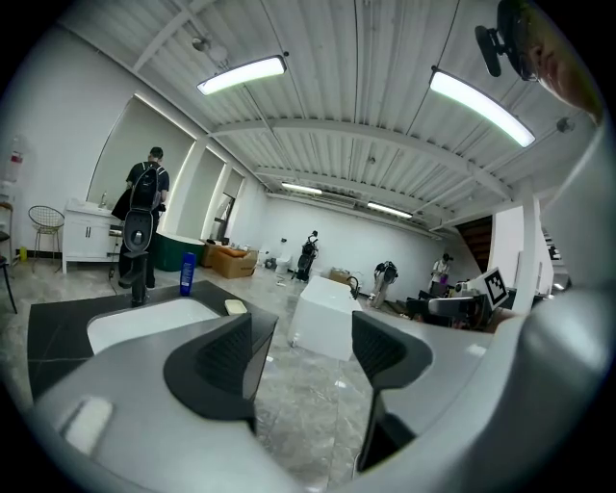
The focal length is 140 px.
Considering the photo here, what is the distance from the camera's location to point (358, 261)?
4.59m

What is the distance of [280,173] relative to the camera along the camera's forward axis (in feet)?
12.19

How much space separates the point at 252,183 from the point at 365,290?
5.08 meters

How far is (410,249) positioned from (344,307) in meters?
4.22

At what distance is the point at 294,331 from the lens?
1.46m

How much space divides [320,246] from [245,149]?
3.58 m

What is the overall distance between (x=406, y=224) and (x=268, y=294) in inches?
181.44

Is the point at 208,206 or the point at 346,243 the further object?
the point at 346,243

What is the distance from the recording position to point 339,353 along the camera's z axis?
136.2cm

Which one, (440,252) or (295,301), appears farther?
(440,252)

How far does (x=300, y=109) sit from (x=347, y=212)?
332.8 centimetres

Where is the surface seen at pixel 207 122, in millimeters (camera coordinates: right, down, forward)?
(-1886, -2345, 1994)

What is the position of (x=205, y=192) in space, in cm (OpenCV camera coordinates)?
(-235.6, -122.7, 294.3)

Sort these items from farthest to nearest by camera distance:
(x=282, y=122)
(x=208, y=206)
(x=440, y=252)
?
(x=440, y=252) > (x=208, y=206) > (x=282, y=122)

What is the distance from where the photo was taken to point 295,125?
71.51 inches

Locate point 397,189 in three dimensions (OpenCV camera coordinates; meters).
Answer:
(2.150, -1.267, 2.913)

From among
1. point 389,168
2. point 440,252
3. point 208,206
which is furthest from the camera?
point 440,252

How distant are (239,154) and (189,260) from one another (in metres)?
3.65

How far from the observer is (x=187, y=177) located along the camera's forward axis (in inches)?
90.45

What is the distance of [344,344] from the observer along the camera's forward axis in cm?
136.0

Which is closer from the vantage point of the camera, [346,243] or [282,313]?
[282,313]

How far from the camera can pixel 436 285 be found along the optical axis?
9.730 feet

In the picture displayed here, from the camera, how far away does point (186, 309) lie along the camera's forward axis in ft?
1.44
